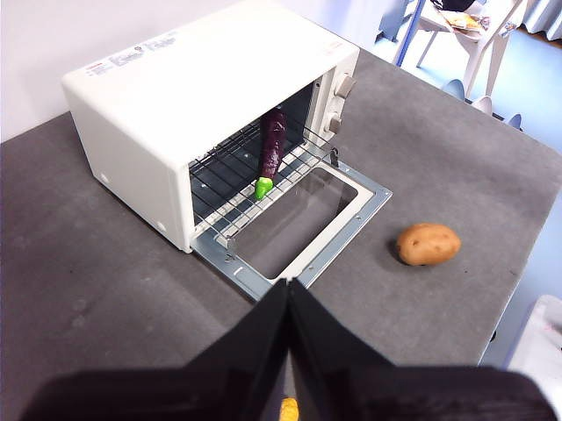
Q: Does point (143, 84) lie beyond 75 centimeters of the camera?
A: No.
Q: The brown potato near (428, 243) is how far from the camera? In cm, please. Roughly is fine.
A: 58 centimeters.
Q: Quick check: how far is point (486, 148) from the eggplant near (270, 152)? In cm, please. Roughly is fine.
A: 49 centimeters.
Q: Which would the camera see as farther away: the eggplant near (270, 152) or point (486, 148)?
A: Point (486, 148).
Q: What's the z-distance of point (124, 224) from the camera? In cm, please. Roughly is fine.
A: 60 centimeters.
